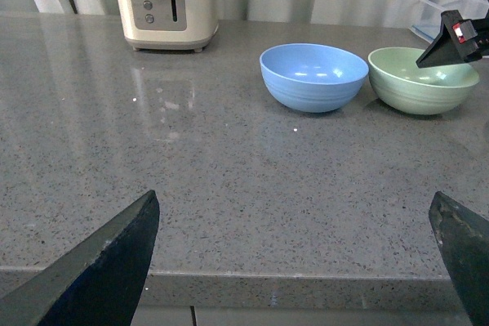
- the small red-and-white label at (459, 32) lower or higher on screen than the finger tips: Higher.
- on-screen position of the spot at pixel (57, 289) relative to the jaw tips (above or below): Below.
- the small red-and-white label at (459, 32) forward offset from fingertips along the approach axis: 0.30m.
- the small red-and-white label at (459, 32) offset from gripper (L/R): Right 0.22m.
